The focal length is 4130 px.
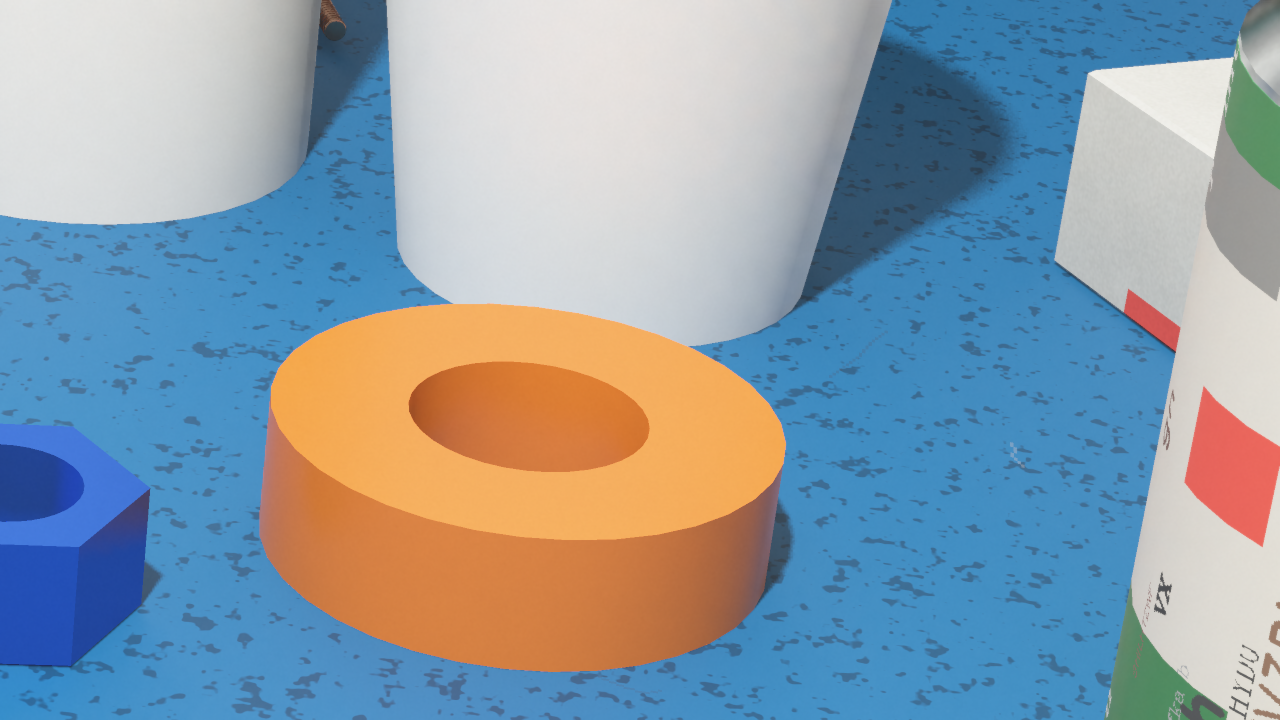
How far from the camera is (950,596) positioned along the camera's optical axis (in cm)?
55.4

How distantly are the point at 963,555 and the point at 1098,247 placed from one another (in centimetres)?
9.7

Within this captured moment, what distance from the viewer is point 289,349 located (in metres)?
0.597

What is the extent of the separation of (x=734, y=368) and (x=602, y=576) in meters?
0.097

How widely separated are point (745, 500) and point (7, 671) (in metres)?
0.096

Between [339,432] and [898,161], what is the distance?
0.182 meters

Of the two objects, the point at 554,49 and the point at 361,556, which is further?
the point at 554,49

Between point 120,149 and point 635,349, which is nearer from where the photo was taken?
point 635,349

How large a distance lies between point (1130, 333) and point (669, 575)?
0.458 ft

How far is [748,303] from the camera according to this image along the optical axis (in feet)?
2.023

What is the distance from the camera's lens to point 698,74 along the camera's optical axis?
23.11 inches

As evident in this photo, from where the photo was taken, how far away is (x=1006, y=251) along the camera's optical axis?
66.1cm

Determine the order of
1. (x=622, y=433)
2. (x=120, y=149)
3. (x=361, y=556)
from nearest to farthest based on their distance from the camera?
(x=361, y=556), (x=622, y=433), (x=120, y=149)

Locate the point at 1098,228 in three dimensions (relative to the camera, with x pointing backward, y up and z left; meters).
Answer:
(-0.647, 0.021, -0.072)

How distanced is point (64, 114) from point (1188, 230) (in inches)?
6.71

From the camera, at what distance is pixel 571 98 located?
0.589 metres

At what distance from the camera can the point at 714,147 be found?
1.952 ft

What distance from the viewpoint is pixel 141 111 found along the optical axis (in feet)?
2.041

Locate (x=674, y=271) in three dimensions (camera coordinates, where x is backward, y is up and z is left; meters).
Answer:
(-0.606, 0.013, -0.005)

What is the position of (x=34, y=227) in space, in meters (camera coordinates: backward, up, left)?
(-0.625, 0.020, 0.092)

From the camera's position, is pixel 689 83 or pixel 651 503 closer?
pixel 651 503

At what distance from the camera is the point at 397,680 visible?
51.6cm

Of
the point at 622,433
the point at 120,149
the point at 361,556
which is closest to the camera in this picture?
the point at 361,556
